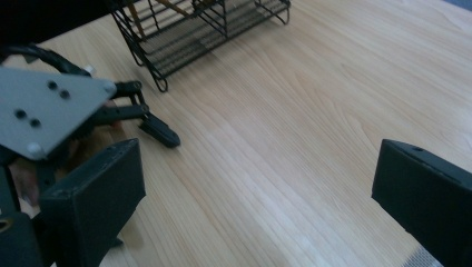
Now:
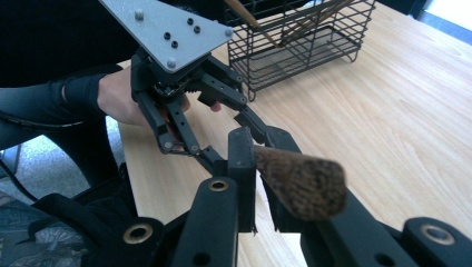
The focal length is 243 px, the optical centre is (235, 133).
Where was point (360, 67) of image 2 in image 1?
[294, 29]
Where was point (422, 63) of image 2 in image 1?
[363, 17]
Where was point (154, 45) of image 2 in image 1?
moved
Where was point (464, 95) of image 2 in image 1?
[409, 48]
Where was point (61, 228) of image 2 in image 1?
out of view
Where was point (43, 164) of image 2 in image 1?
out of view
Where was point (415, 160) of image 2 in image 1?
[362, 138]
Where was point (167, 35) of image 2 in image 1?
moved
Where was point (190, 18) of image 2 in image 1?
moved
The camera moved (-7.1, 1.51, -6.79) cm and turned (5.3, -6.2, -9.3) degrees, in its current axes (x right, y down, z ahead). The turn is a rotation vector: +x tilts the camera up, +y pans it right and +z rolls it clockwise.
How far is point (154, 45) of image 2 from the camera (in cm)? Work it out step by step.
In image 1: it moved, so can't triangulate
Depth by eye ≈ 16.9 cm
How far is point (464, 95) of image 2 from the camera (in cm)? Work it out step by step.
In image 1: (409, 48)
Lens distortion: small
Corrected for the turn = (409, 48) rotated by (-5.3, 6.2, 9.3) degrees = (458, 99)
Disparity in x = 458 - 464 = -6 px, too small to triangulate
Depth by eye ≈ 35.2 cm
